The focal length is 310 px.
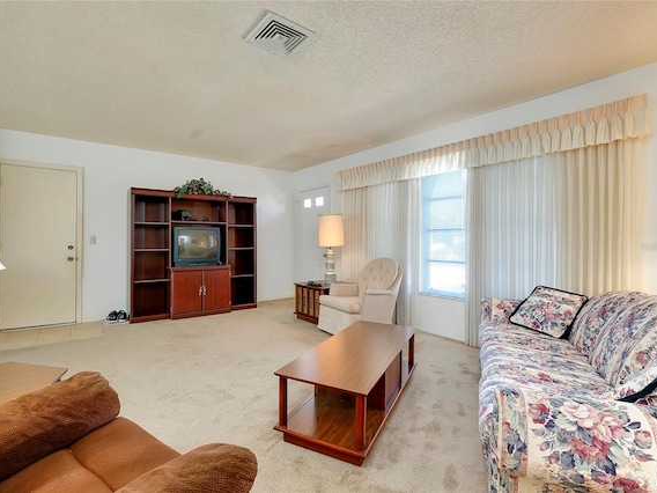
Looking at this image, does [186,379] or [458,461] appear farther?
[186,379]

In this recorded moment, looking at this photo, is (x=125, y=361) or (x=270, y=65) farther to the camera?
(x=125, y=361)

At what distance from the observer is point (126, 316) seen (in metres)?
4.33

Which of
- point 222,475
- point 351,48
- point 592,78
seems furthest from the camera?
point 592,78

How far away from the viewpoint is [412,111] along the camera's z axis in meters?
3.32

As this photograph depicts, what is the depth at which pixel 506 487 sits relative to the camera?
127 cm

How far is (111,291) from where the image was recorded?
435cm

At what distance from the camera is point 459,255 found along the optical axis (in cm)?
373

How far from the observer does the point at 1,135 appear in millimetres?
3619

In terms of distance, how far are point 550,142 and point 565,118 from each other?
216 millimetres

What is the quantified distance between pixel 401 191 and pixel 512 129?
4.55ft

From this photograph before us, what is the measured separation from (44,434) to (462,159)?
12.8 feet

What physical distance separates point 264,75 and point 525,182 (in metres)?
2.66

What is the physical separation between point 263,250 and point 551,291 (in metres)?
4.49

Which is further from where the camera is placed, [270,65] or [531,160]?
[531,160]

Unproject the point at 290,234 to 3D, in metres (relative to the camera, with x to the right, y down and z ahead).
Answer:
(-0.79, -0.25, 6.28)

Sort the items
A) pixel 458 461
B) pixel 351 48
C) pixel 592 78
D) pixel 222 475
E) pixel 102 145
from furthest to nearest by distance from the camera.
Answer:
1. pixel 102 145
2. pixel 592 78
3. pixel 351 48
4. pixel 458 461
5. pixel 222 475

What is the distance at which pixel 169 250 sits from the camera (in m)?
4.49

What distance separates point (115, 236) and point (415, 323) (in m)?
4.45

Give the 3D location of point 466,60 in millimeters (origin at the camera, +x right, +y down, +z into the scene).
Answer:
(1039, -1408, 2393)

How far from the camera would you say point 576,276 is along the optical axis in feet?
9.22

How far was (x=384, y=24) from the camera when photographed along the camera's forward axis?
1978 mm

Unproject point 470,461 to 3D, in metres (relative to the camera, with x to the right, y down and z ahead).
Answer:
(0.74, 1.14, 1.67)
